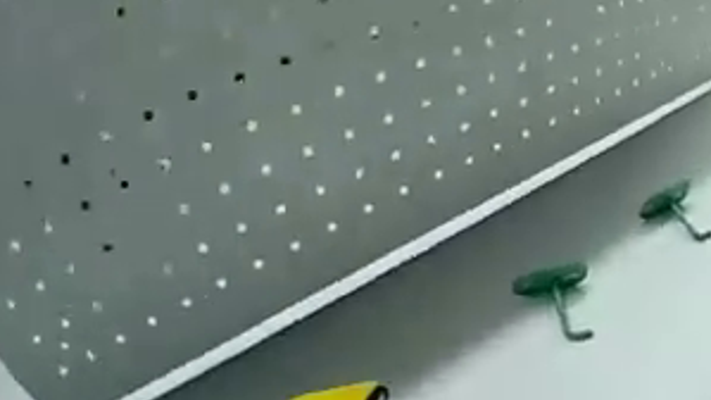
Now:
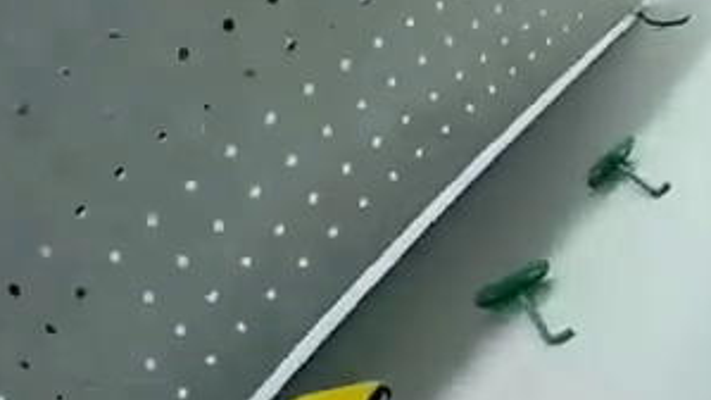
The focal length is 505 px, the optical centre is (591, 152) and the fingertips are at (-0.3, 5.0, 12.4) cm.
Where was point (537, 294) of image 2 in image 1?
[570, 295]
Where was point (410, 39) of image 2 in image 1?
[516, 46]
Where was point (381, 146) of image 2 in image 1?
[463, 133]
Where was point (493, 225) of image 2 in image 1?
[543, 229]
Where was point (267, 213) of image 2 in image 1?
[314, 172]
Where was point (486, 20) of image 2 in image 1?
[585, 48]
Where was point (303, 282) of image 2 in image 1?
[329, 244]
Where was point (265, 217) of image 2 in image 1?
[311, 176]
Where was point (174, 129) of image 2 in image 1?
[252, 74]
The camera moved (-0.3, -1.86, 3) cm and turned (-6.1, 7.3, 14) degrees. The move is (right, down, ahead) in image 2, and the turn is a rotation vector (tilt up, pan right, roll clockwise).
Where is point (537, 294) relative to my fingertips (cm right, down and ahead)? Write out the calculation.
Same point in image 1: (570, 295)
Lens distortion: small
Without the rotation = (570, 295) rotated by (6.1, -7.3, -14) degrees = (535, 248)
Disparity in y = 248 - 294 = -46 px
Pixels from centre = 248 - 152 = 96 px
Depth = (focal length * move down - pixels from centre * move ahead) / disparity = (505 * (-1.86) - 96 * 3) / (-46) = (-939.3 - 288) / (-46) = -1227.3 / (-46) = 26.7 cm
Right of the camera ~ -2.9 cm
Down from the camera ~ 7.7 cm
Offset = (right, down, depth) - fingertips = (-2.9, 7.7, 26.7) - (-0.3, 5.0, 12.4) = (-2.6, 2.7, 14.3) cm
Would the fingertips close on that exact spot? no
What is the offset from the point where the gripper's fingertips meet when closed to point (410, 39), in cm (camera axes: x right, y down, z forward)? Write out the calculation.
Same point in image 1: (516, 46)
Lens distortion: too large to triangulate
Estimated depth ~ 27.8 cm
Right of the camera ~ -10.6 cm
Down from the camera ~ -6.7 cm
Offset = (right, down, depth) - fingertips = (-10.6, -6.7, 27.8) - (-0.3, 5.0, 12.4) = (-10.3, -11.7, 15.4) cm
Would the fingertips close on that exact spot? no
